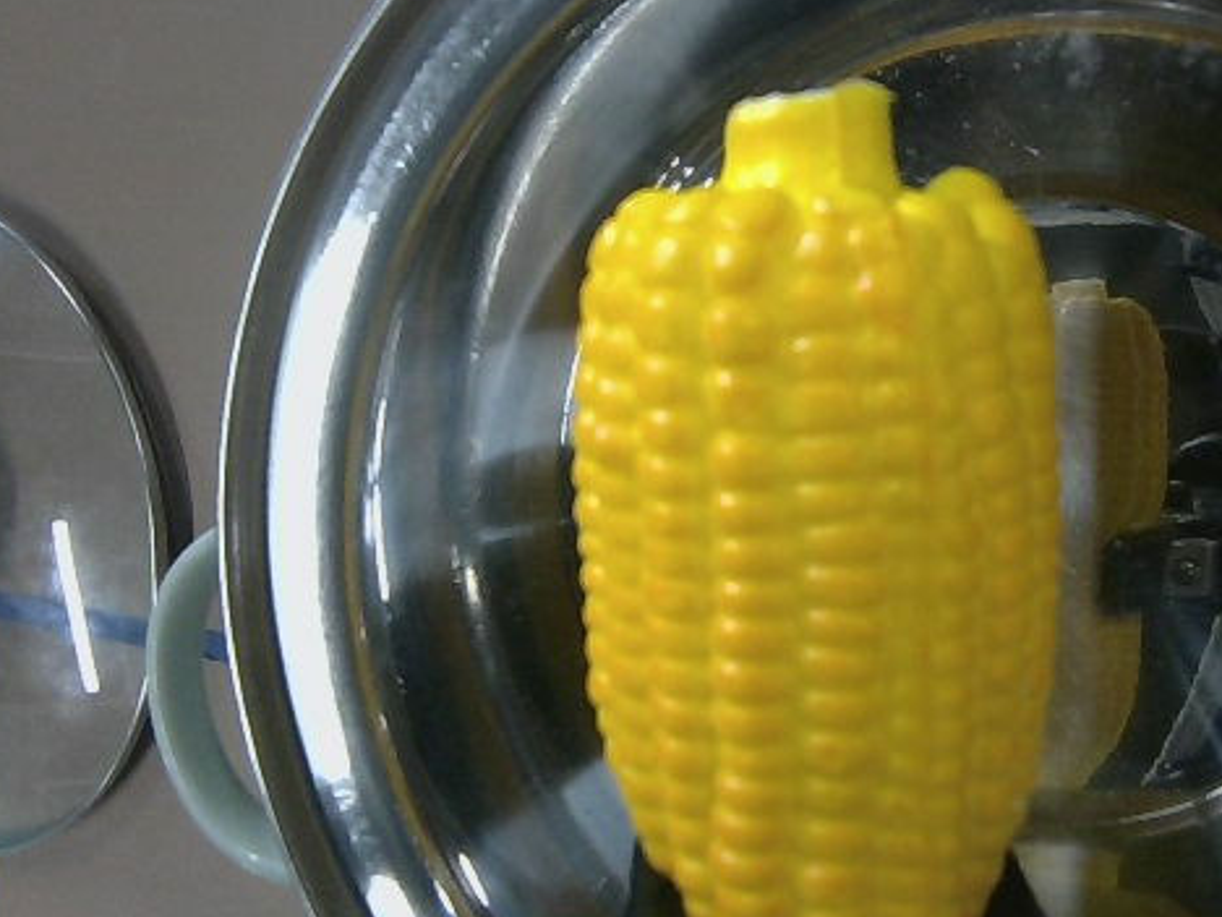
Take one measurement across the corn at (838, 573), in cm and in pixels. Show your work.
Physical span ≈ 4.8 cm
Edges: (583, 573), (1056, 573)
Apparent span = 1056 - 583 = 473 px
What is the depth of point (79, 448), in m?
0.401
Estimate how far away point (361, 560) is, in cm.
21.0
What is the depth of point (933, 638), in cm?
11.4
